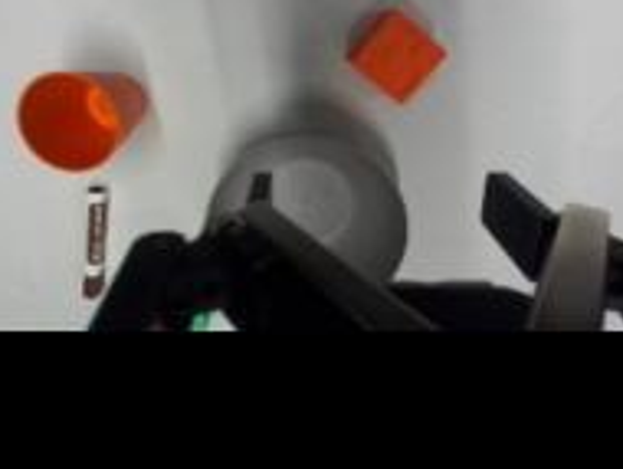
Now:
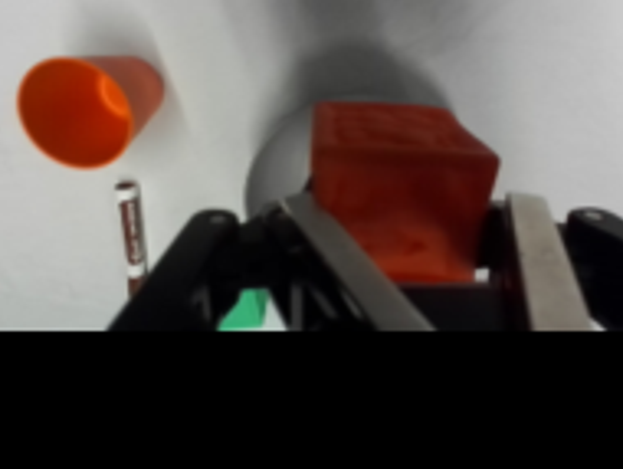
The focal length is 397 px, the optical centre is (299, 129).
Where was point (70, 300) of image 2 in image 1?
[24, 292]
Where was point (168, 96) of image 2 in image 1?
[151, 113]
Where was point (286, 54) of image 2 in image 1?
[261, 92]
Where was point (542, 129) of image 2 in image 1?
[467, 183]
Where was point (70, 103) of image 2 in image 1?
[61, 110]
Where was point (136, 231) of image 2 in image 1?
[100, 233]
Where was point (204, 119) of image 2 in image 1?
[180, 139]
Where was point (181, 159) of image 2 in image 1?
[154, 171]
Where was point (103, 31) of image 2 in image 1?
[100, 50]
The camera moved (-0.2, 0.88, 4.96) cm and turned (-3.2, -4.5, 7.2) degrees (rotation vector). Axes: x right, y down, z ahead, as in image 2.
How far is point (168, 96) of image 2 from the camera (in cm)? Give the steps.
In image 1: (151, 113)
Lens distortion: small
Without the rotation = (151, 113) rotated by (3.2, 4.5, -7.2) degrees = (183, 108)
Disparity in x = 183 - 168 = 15 px
Pixels from centre = 183 - 299 = -116 px
Depth = (focal length · move right - pixels from centre · move ahead) / disparity = (397 · (-0.2) - (-116) · 4.96) / 15 = (-79.4 - (-575.36)) / 15 = 495.96 / 15 = 33.1 cm
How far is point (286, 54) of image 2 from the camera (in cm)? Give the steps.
In image 1: (261, 92)
Lens distortion: small
Without the rotation = (261, 92) rotated by (3.2, 4.5, -7.2) degrees = (286, 73)
Disparity in y = 73 - 54 = 19 px
Pixels from centre = 73 - 129 = -56 px
Depth = (focal length · move down - pixels from centre · move ahead) / disparity = (397 · 0.88 - (-56) · 4.96) / 19 = (349.36 - (-277.76)) / 19 = 627.12 / 19 = 33.0 cm
